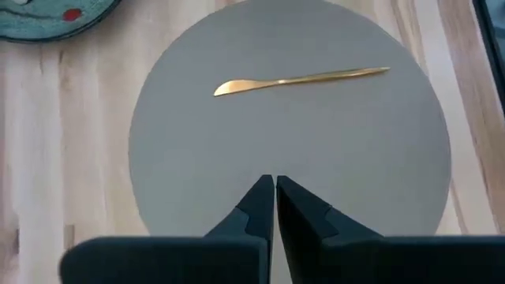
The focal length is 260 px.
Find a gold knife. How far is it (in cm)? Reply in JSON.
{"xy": [235, 86], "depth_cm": 30.2}
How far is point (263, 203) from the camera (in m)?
0.077
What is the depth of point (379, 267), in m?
0.038
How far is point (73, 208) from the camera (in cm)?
27.2
